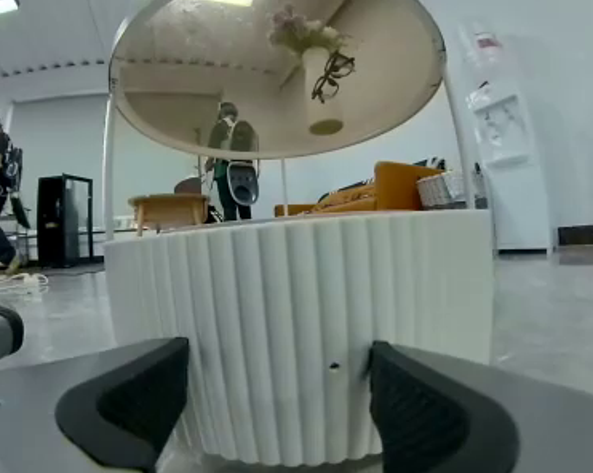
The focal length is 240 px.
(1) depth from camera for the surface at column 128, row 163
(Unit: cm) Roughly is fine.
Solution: It's 305 centimeters away.
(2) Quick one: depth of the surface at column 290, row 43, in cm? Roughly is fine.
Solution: That's 28 centimeters.
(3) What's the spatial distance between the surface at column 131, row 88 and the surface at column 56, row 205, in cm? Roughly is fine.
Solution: ~312 centimeters
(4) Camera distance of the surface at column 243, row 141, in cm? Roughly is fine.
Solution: 59 centimeters or so.
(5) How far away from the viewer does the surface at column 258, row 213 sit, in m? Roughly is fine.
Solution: It's about 3.63 meters away.
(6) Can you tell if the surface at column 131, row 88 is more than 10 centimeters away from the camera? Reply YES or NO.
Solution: YES.
